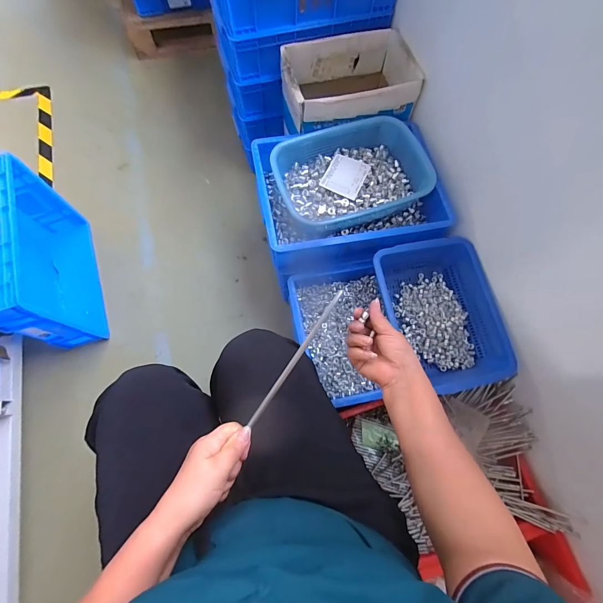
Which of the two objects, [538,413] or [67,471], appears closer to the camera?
[538,413]

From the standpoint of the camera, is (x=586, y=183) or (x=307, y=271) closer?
(x=586, y=183)

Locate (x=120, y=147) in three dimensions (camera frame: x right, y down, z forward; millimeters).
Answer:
(-634, -541, 1121)

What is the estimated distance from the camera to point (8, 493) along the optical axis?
650 millimetres

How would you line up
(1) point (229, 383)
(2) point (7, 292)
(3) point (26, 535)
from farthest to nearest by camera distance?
(3) point (26, 535) > (2) point (7, 292) > (1) point (229, 383)

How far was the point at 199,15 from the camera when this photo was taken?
1.164 m

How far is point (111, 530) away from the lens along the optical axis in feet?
1.298

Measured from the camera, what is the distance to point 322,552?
0.250 meters

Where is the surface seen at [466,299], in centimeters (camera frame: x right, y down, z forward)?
(37.3, -0.6, 72.2)

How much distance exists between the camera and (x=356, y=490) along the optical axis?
0.450 meters

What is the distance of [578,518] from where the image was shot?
2.021 feet

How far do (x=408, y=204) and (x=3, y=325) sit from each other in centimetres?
92.1

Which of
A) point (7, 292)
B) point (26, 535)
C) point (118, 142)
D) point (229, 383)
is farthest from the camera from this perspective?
point (118, 142)

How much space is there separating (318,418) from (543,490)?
561 mm

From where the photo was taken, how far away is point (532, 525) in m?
0.649

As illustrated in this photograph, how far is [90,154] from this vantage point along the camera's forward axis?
3.669ft

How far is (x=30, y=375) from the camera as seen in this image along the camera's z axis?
0.799m

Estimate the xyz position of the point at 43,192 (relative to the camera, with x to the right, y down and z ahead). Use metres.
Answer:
(-0.674, -0.286, 0.836)

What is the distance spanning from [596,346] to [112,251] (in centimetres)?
118.7

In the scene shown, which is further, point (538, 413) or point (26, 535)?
point (26, 535)

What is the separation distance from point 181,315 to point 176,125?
0.883 metres

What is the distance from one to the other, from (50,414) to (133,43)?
133.5 centimetres

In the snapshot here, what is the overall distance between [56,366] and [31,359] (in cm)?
5.8
